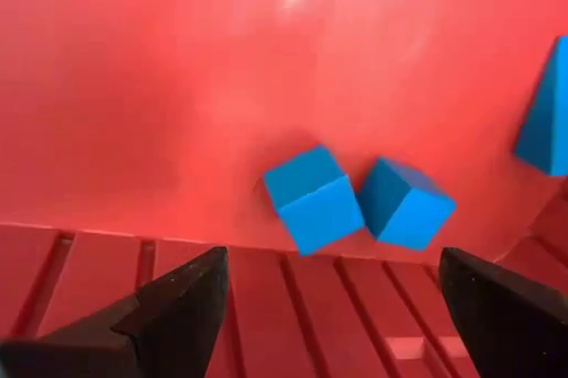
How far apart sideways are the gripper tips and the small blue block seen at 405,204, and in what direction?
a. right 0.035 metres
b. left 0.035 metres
a. right 0.035 metres
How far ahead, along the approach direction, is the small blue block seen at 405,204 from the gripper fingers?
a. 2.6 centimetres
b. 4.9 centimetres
b. 4.9 centimetres
